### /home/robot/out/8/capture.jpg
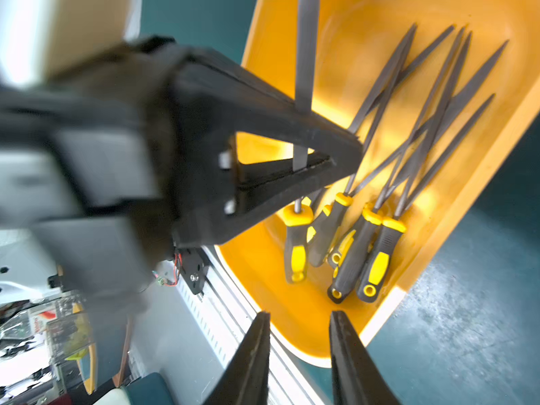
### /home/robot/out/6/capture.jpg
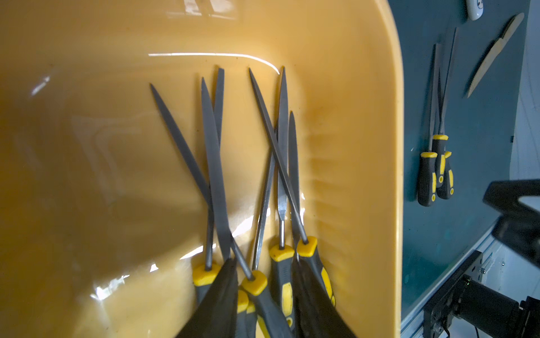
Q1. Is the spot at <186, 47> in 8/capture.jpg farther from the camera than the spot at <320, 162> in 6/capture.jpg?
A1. Nope

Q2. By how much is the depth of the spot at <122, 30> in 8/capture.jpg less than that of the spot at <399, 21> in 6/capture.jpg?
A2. 9.6 centimetres

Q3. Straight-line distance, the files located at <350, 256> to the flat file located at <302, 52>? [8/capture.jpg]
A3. 14.2 centimetres

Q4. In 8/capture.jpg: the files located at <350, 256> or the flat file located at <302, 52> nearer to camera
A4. The flat file

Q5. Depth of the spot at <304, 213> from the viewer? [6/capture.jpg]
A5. 14.2 centimetres

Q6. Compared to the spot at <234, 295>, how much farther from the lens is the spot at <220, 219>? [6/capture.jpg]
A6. 2.2 centimetres

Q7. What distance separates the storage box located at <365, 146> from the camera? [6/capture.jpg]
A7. 9.7 centimetres

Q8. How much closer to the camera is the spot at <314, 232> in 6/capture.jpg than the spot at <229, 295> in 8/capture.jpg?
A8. 16.3 centimetres

